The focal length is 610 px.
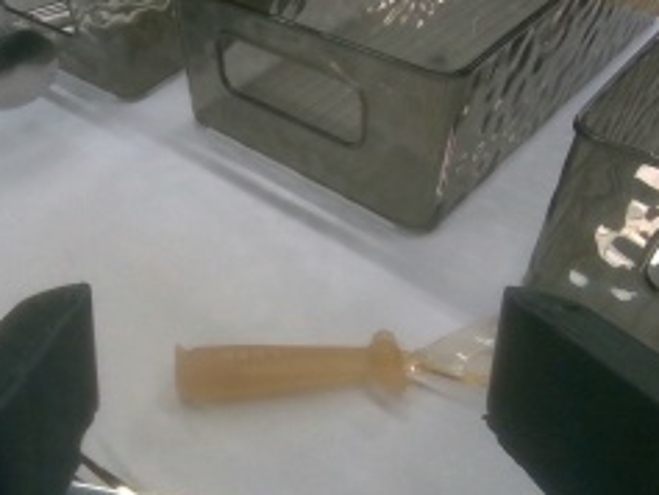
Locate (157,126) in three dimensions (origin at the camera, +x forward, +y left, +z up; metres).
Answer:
(0.329, 0.096, 0.067)

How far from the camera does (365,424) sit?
0.21 meters

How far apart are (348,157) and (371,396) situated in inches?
4.14

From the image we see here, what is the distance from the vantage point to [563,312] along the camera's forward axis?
0.299 ft

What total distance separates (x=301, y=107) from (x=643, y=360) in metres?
0.27

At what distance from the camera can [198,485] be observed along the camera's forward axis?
0.19m

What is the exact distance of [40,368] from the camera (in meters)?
0.07

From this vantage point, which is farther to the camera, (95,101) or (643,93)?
(95,101)

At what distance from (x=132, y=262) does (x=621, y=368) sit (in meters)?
0.22

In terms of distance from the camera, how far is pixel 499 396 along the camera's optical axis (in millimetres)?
100

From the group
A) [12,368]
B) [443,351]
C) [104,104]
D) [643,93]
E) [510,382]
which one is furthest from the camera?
[104,104]

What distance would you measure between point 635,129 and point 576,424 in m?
0.23

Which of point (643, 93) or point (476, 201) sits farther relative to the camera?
point (476, 201)

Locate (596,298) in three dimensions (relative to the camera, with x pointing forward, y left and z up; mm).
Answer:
(222, -90, -18)

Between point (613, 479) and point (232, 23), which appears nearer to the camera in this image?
point (613, 479)

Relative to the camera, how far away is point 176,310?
0.781ft

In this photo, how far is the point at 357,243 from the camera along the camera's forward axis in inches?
10.50

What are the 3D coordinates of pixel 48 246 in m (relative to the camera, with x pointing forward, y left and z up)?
(0.262, 0.128, 0.001)

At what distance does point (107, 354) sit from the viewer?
22.1 cm

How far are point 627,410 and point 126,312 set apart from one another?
0.654 ft

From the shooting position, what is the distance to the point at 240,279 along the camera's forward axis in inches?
9.86

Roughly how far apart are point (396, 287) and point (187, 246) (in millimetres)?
92

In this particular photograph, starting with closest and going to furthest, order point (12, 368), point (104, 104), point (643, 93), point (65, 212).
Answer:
1. point (12, 368)
2. point (643, 93)
3. point (65, 212)
4. point (104, 104)
